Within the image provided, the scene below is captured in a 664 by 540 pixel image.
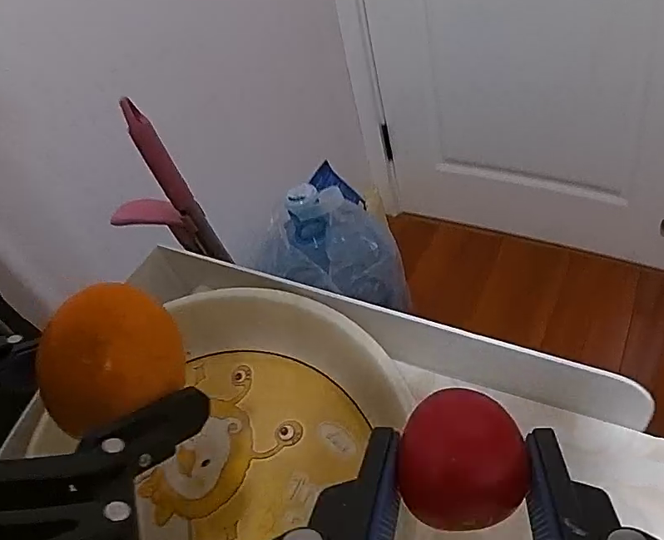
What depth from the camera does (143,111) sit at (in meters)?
0.75

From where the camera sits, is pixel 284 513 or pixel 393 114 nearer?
pixel 284 513

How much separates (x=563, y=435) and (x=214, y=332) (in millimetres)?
172

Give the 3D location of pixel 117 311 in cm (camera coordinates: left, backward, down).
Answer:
(7.9, -17.4, 1.3)

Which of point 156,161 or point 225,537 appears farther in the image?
point 156,161

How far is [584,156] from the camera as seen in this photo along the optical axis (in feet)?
3.31

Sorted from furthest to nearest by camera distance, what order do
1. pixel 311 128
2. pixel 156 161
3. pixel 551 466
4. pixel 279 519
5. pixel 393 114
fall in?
pixel 393 114
pixel 311 128
pixel 156 161
pixel 279 519
pixel 551 466

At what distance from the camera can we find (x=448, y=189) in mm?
1304

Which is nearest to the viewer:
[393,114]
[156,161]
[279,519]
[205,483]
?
[279,519]

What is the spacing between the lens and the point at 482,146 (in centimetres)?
114.9

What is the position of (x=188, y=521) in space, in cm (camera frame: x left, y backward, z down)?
(6.9, -20.1, 10.7)

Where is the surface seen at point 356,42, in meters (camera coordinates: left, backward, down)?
(-0.033, -1.106, -0.528)

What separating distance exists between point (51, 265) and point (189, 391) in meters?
0.62

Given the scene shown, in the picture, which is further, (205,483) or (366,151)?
(366,151)

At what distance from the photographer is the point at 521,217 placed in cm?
123.5

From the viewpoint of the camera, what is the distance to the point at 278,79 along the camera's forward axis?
3.243 ft

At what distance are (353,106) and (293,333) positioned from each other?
3.562 ft

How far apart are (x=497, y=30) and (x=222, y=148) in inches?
22.95

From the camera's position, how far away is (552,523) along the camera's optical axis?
7.4cm

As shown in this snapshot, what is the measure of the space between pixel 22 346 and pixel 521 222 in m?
1.23

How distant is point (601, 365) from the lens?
38.05 inches

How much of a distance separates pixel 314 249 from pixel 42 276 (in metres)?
0.44

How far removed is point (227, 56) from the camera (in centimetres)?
86.3
